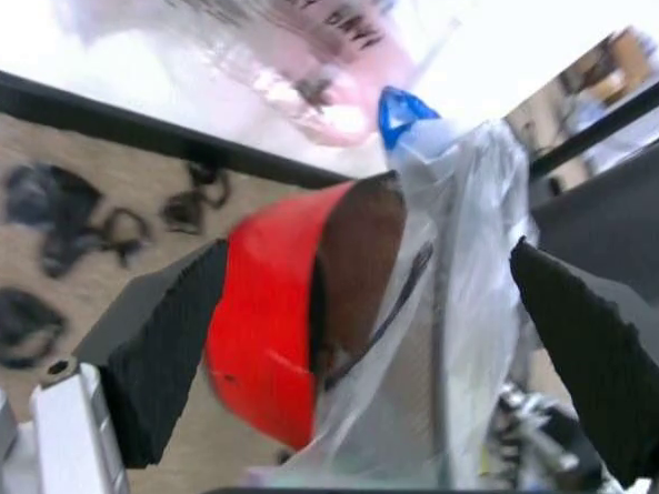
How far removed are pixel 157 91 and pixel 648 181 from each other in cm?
77.3

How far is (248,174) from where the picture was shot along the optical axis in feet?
2.01

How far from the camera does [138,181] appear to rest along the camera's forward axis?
498 millimetres

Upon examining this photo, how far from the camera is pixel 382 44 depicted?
1.216 feet

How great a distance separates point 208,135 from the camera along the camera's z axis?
52.7cm

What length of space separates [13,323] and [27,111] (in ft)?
0.61

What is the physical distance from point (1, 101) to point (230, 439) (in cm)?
39.7

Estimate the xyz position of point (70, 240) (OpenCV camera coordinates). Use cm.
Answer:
(-30.5, -0.6, 42.8)

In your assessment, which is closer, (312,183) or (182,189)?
(182,189)

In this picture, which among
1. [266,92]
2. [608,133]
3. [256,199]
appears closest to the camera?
[266,92]

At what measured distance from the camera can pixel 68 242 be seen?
42.6cm

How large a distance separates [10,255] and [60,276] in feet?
0.15

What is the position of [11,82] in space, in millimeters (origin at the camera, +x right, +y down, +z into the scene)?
(-345, -134, 398)

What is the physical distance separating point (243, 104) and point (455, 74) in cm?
30.7

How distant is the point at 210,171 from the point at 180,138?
66 mm

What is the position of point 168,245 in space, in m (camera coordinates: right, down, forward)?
(-0.222, -0.001, 0.501)

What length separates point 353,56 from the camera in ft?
1.25

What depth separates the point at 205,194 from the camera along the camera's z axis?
1.817 ft

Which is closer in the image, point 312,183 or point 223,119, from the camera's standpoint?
point 223,119

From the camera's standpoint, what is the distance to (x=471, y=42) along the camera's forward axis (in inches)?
19.06

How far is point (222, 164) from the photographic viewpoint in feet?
1.90

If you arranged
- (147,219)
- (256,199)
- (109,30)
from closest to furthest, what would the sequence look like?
1. (109,30)
2. (147,219)
3. (256,199)
